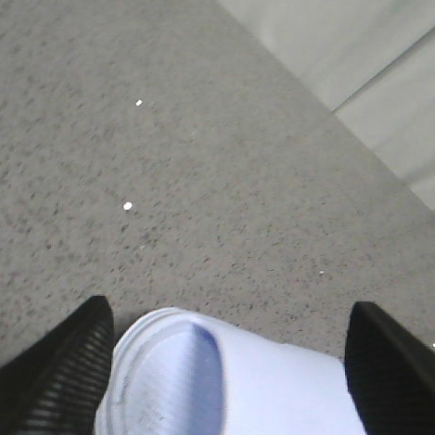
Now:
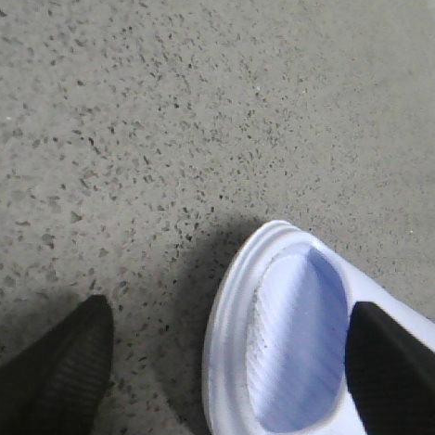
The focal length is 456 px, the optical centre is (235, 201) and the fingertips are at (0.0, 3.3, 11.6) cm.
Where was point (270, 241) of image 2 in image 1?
[140, 332]
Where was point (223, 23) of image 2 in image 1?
[82, 167]
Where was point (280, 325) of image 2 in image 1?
[177, 395]
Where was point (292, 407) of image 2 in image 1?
out of view
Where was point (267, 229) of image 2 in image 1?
[142, 322]
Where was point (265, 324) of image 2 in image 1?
[158, 399]
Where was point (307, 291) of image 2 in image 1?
[204, 359]
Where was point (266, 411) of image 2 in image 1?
out of view
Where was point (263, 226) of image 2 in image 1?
[139, 320]
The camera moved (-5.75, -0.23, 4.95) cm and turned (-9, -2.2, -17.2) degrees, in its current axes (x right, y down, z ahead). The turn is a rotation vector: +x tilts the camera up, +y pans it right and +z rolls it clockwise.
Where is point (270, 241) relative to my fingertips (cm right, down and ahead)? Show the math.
In image 1: (140, 332)
Lens distortion: small
With the camera's turn undone = (140, 332) rotated by (9, 2.2, 17.2) degrees = (137, 228)
Shift in x = 137 − 270 = -133 px
Pixels from centre = 137 − 235 = -98 px
Depth = (focal length × move right − pixels from centre × move ahead) ÷ shift = (456 × (-5.75) − (-98) × 4.95) ÷ (-133) = (-2622 − (-485.1)) ÷ (-133) = -2136.9 ÷ (-133) = 16.1 cm
Right of the camera = (x − centre x) × depth ÷ focal length = (270 − 235) × 16.1 ÷ 456 = 1.2 cm
Down from the camera = (y − centre y) × depth ÷ focal length = (241 − 201) × 16.1 ÷ 456 = 1.4 cm
From the fingertips = (right, down, depth) − fingertips = (1.2, 1.4, 16.1) − (0.0, 3.3, 11.6) = (1.2, -1.9, 4.5) cm
Would the fingertips close on that exact spot? no
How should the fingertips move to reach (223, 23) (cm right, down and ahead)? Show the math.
In image 1: (82, 167)
Lens distortion: small
With the camera's turn undone = (82, 167) rotated by (9, 2.2, 17.2) degrees = (124, 53)
Shift in x = 124 − 223 = -99 px
Pixels from centre = 124 − 235 = -111 px
Depth = (focal length × move right − pixels from centre × move ahead) ÷ shift = (456 × (-5.75) − (-111) × 4.95) ÷ (-99) = (-2622 − (-549.45)) ÷ (-99) = -2072.55 ÷ (-99) = 20.9 cm
Right of the camera = (x − centre x) × depth ÷ focal length = (223 − 235) × 20.9 ÷ 456 = -0.5 cm
Down from the camera = (y − centre y) × depth ÷ focal length = (23 − 201) × 20.9 ÷ 456 = -8.2 cm
From the fingertips = (right, down, depth) − fingertips = (-0.5, -8.2, 20.9) − (0.0, 3.3, 11.6) = (-0.5, -11.5, 9.3) cm
Would the fingertips close on that exact spot? no
